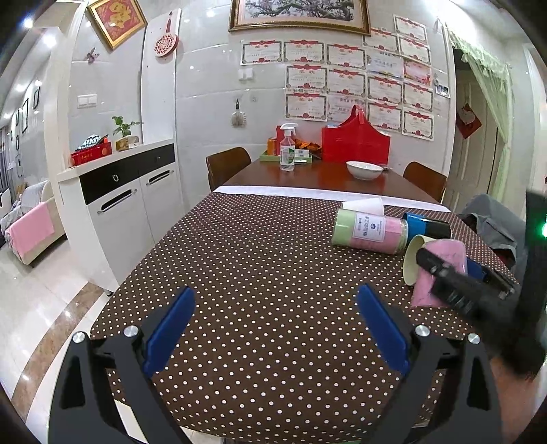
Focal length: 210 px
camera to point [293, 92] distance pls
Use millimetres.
1162
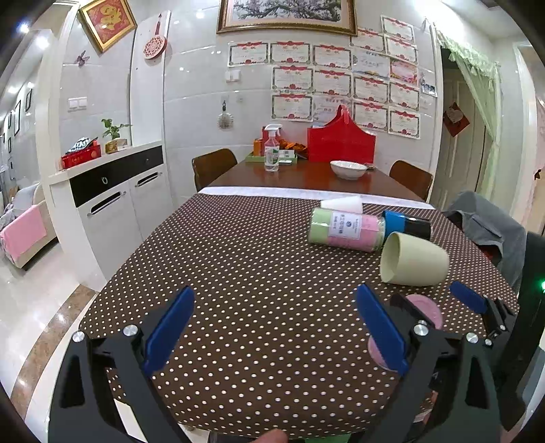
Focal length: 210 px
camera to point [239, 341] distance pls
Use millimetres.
208
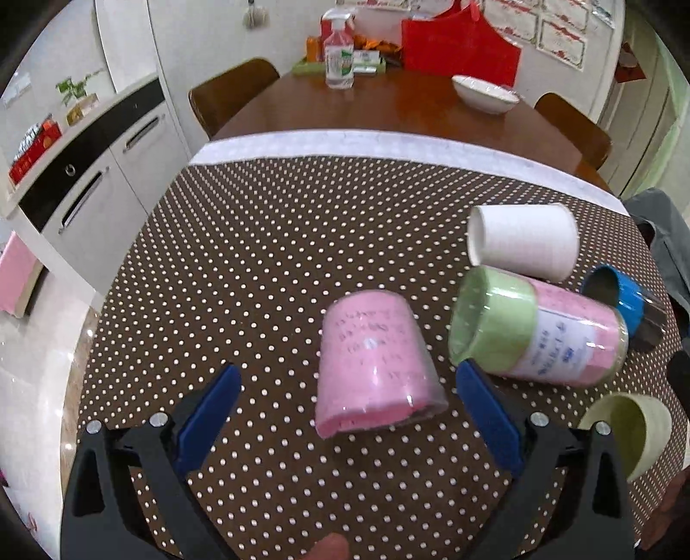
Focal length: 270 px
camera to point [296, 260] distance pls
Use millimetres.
221
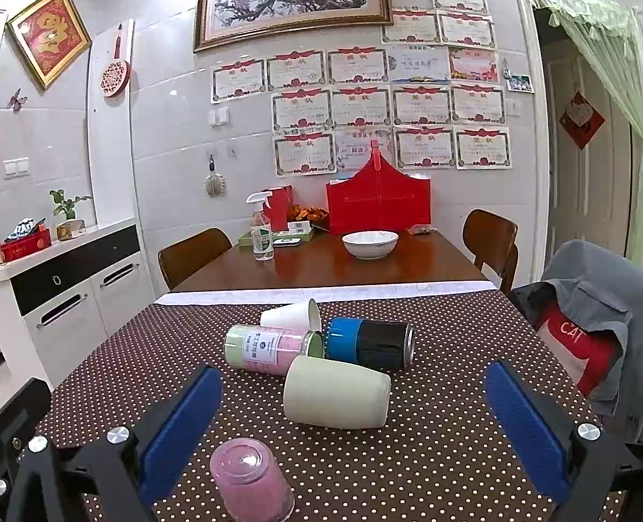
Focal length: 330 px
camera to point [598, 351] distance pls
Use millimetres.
484
